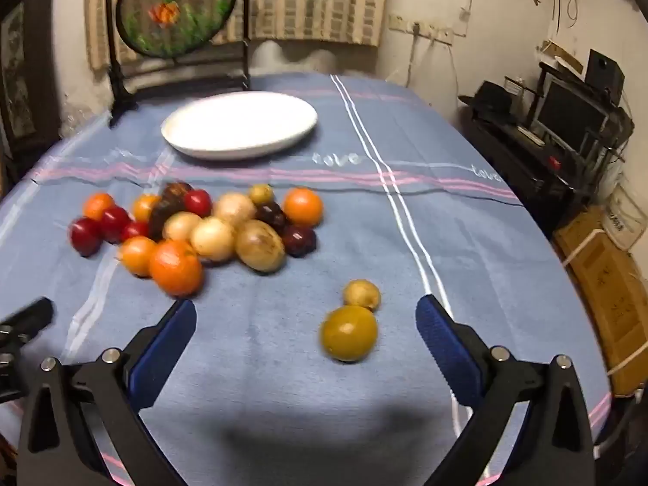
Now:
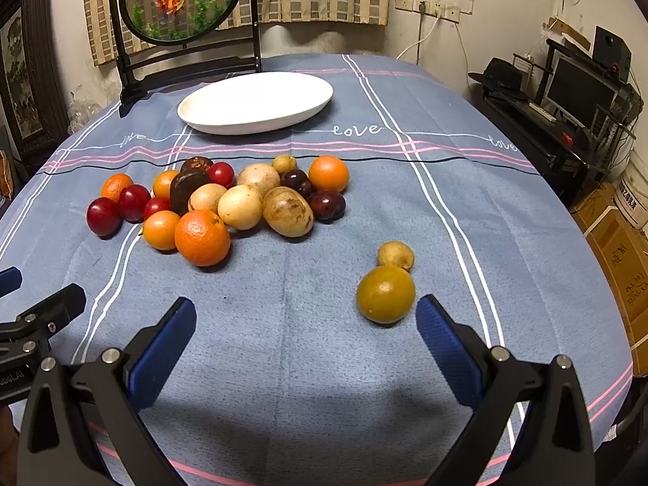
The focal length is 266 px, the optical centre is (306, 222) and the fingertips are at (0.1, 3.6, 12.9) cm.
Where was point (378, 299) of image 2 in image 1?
[338, 339]
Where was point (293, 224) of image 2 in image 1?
[263, 259]
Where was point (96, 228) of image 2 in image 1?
[77, 246]
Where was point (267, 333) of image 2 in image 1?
[233, 364]
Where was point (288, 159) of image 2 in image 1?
[264, 190]
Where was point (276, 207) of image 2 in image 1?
[247, 242]
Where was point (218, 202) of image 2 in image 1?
[192, 233]
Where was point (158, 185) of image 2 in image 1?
[137, 209]
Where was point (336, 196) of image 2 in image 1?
[308, 232]
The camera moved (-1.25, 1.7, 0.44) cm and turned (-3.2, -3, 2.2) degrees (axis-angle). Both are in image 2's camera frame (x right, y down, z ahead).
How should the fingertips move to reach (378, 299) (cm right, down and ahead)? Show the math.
Match in image 1: (338, 339)
Lens distortion: too large to triangulate
Estimated depth ~ 15.3 cm
Right of the camera ~ 4.3 cm
Down from the camera ~ 4.7 cm
From the fingertips = (right, down, depth) - fingertips = (4.3, 4.7, 15.3) - (0.1, 3.6, 12.9) = (4.2, 1.1, 2.4) cm
Would the fingertips close on that exact spot? no
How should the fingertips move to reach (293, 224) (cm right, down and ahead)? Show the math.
Match in image 1: (263, 259)
Lens distortion: small
Corrected for the turn = (263, 259) rotated by (3.2, 3, -2.2) degrees = (279, 245)
Disparity in y = 245 - 224 = 21 px
Pixels from centre = 245 - 222 = 23 px
Depth = (focal length * move down - pixels from centre * move ahead) / disparity = (266 * 1.7 - 23 * 0.44) / 21 = (452.2 - 10.12) / 21 = 442.08 / 21 = 21.1 cm
Right of the camera = (x - centre x) * depth / focal length = (293 - 306) * 21.1 / 266 = -1.0 cm
Down from the camera = (y - centre y) * depth / focal length = (224 - 222) * 21.1 / 266 = 0.2 cm
From the fingertips = (right, down, depth) - fingertips = (-1.0, 0.2, 21.1) - (0.1, 3.6, 12.9) = (-1.1, -3.4, 8.2) cm
Would the fingertips close on that exact spot? no
